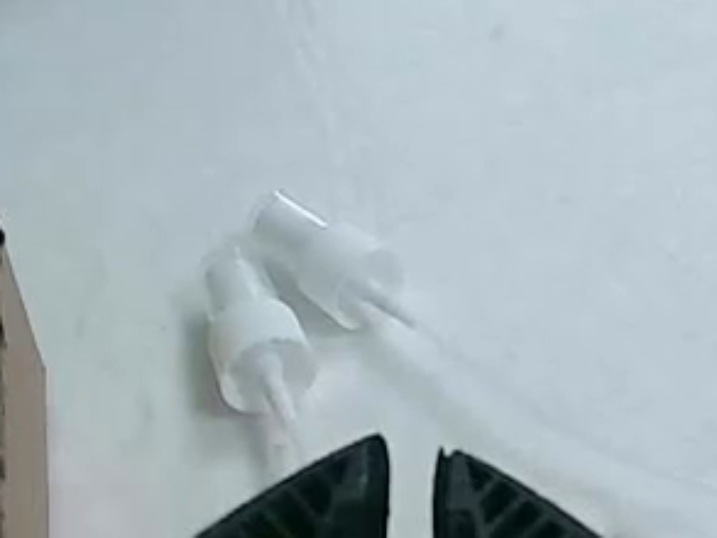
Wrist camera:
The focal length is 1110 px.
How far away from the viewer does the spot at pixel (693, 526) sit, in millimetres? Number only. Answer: 262
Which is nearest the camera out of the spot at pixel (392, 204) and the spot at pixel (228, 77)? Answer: spot at pixel (392, 204)
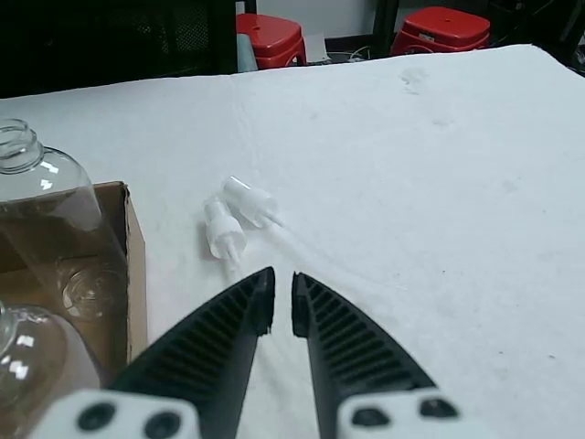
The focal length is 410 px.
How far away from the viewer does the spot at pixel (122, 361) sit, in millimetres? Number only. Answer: 242
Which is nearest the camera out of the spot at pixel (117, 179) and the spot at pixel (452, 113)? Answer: spot at pixel (117, 179)
